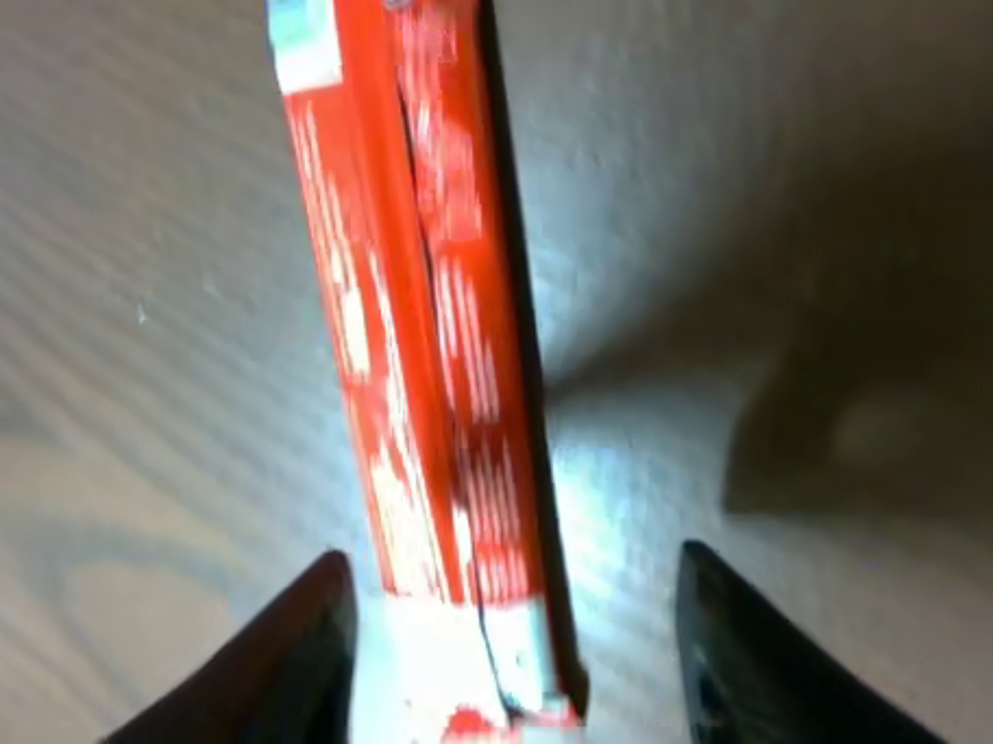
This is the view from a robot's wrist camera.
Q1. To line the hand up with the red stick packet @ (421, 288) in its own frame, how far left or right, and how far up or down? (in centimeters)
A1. Move 1.1 cm left and 3.8 cm up.

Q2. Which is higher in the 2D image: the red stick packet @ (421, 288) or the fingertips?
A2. The red stick packet @ (421, 288) is higher in the 2D image.

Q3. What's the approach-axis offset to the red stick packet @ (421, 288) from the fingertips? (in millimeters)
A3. Something like 20 mm.

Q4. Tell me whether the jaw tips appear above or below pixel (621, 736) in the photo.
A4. The jaw tips appear above pixel (621, 736) in the photo.

